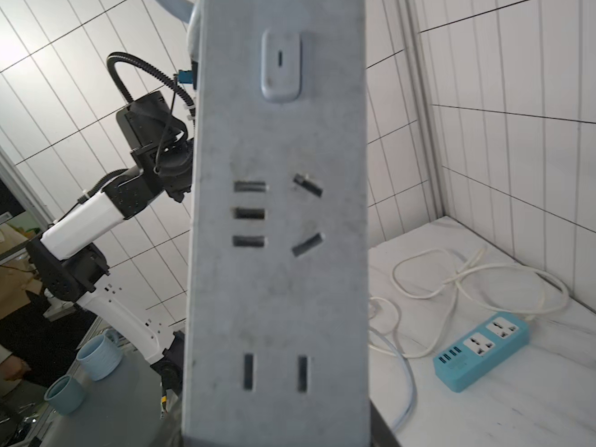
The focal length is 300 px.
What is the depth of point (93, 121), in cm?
74.1
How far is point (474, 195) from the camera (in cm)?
72.2
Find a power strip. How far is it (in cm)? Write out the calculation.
Position in the image: (492, 341)
Opposite edges: (440, 379), (521, 320)
Size in pixels = √((521 − 440)² + (379 − 320)²) = 100 px
Physical size ≈ 16.9 cm
Distance = focal length × physical size ÷ size in pixels = 300 × 16.9 ÷ 100 = 50.7 cm
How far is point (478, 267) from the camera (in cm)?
66.3
